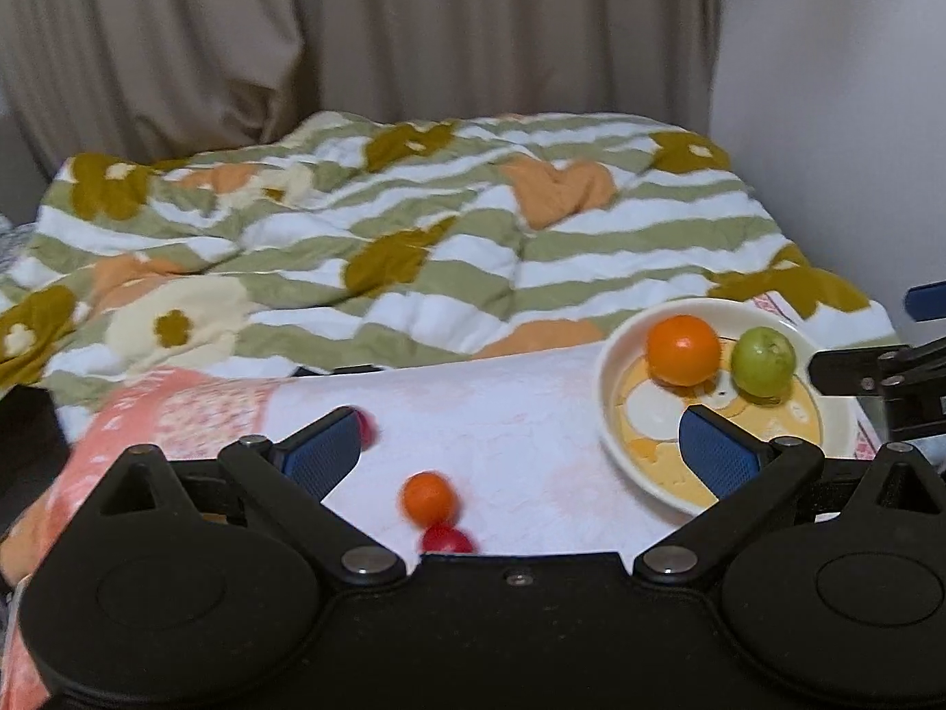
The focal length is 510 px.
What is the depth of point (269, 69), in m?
1.071
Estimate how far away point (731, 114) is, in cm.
120.1
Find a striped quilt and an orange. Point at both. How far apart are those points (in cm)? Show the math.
Striped quilt: at (348, 241), depth ≈ 84.1 cm
Orange: at (683, 346), depth ≈ 35.5 cm
Gap across the image ≈ 43.2 cm
Depth gap = 84.1 − 35.5 = 48.6 cm
Straight-line distance = √(gap across the image² + depth gap²) = √(43.2² + 48.6²) = 65.0 cm
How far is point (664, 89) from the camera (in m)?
1.405
